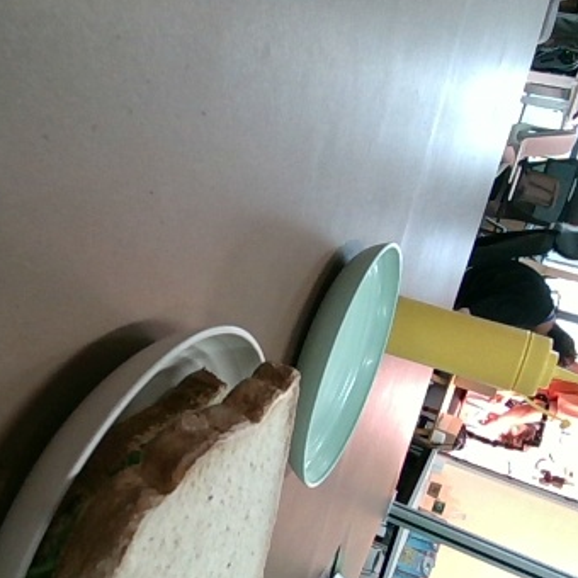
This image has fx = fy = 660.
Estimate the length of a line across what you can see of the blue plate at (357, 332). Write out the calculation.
Real size ≈ 17.3 cm
Opposite edges: (298, 474), (380, 245)
Size in pixels = √((380 - 298)² + (474 - 245)²) = 243 px
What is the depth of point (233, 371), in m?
0.319
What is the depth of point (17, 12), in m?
0.160
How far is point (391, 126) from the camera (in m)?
0.500
